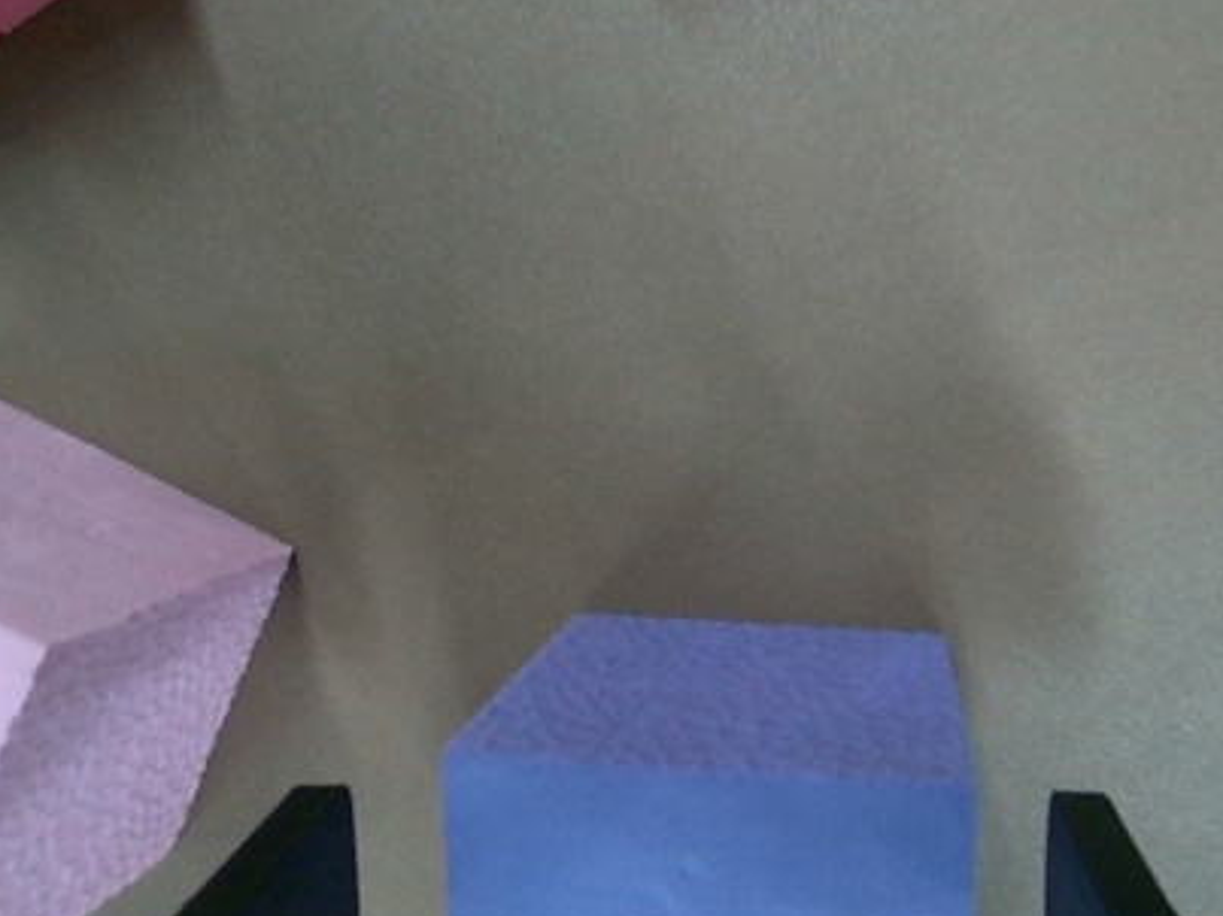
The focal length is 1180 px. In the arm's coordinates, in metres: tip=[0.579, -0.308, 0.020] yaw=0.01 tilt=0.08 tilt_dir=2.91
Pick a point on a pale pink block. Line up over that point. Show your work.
Pale pink block: pixel (25, 626)
Where the gripper would land: (700, 857)
Offset right in the picture ≈ -0.076 m
Offset up in the picture ≈ 0.040 m
Picture right, in the arm's axes = (cos(yaw), sin(yaw)) = (cos(0.01), sin(0.01)) = (1.000, 0.010)
Picture up, in the arm's axes = (-sin(yaw), cos(yaw)) = (-0.010, 1.000)
Move = offset right × picture right + offset up × picture up = -0.076 × (1.000, 0.010) + 0.040 × (-0.010, 1.000) = (-0.076, 0.039) m
New position = tip + move = (0.579, -0.308) + (-0.076, 0.039) = (0.503, -0.269) m
Distance to move = √((-0.076)² + 0.039²) = 0.085 m
Lined up before the move (within 0.02 m)? 0.085 ≥ 0.02, so no
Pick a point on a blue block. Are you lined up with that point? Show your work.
Blue block: pixel (714, 817)
Where the gripper would land: (700, 857)
Offset right in the picture ≈ 0.007 m
Offset up in the picture ≈ 0.021 m
Picture right, in the arm's axes = (cos(yaw), sin(yaw)) = (cos(0.01), sin(0.01)) = (1.000, 0.010)
Picture up, in the arm's axes = (-sin(yaw), cos(yaw)) = (-0.010, 1.000)
Move = offset right × picture right + offset up × picture up = 0.007 × (1.000, 0.010) + 0.021 × (-0.010, 1.000) = (0.007, 0.021) m
New position = tip + move = (0.579, -0.308) + (0.007, 0.021) = (0.586, -0.287) m
Distance to move = √(0.007² + 0.021²) = 0.022 m
Lined up (within 0.02 m)? 0.022 ≥ 0.02, so no
